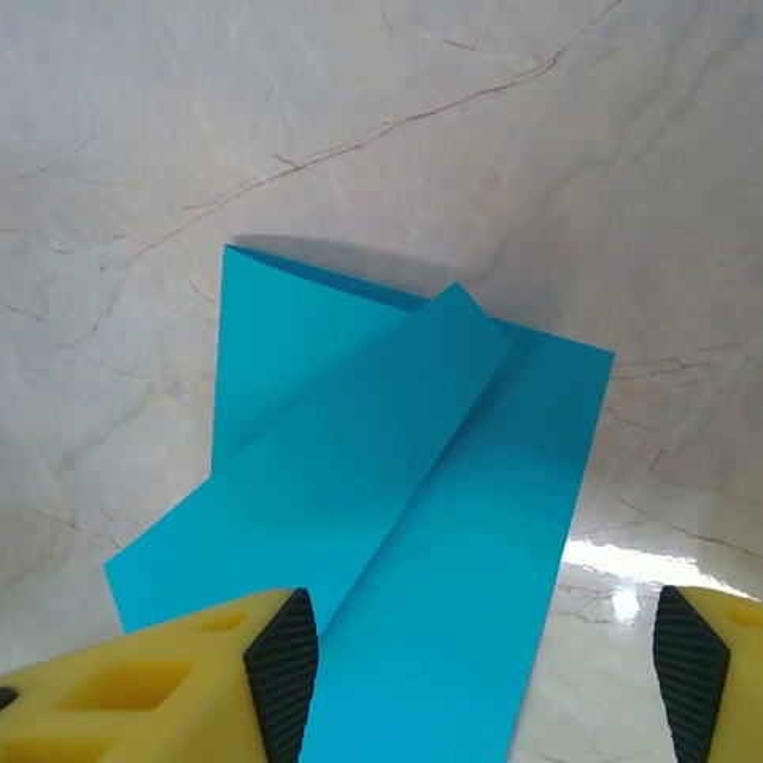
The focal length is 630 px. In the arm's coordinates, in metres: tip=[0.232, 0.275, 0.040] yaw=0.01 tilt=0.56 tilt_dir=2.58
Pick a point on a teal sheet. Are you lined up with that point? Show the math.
Teal sheet: pixel (429, 642)
Spot straight below the gripper: (559, 542)
Error right in the image ≈ -0.029 m
Error up in the image ≈ -0.029 m
Image right, in the arm's axes = (cos(yaw), sin(yaw)) = (cos(0.01), sin(0.01)) = (1.000, 0.010)
Image up, in the arm's axes = (-sin(yaw), cos(yaw)) = (-0.010, 1.000)
Move = error right × image right + error up × image up = -0.029 × (1.000, 0.010) + (-0.029) × (-0.010, 1.000) = (-0.029, -0.029) m
New position = tip + move = (0.232, 0.275) + (-0.029, -0.029) = (0.203, 0.246) m
Length of the move = √((-0.029)² + (-0.029)²) = 0.041 m
Lined up (within 0.02 m)? 0.041 ≥ 0.02, so no
